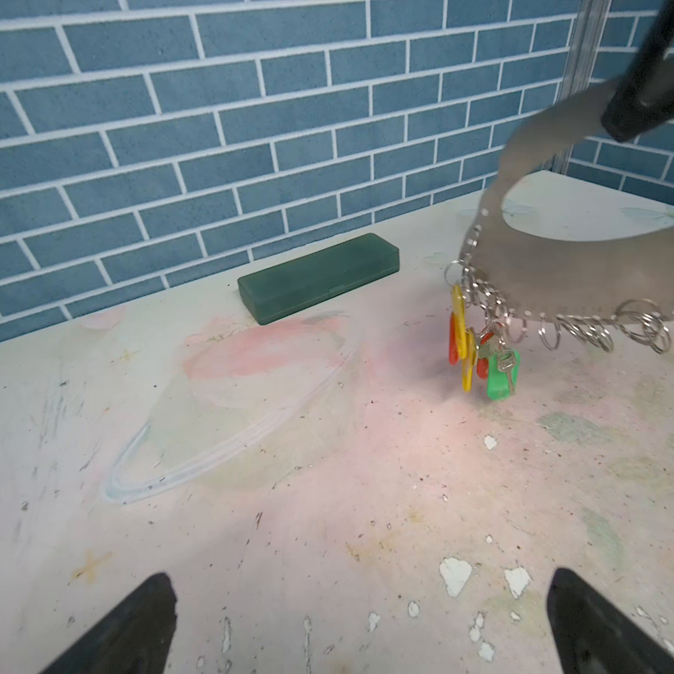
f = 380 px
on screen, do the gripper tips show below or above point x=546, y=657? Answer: Above.
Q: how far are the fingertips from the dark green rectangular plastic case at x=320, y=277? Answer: 0.382 m.
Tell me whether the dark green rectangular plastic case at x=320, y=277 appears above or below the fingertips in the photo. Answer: Above.
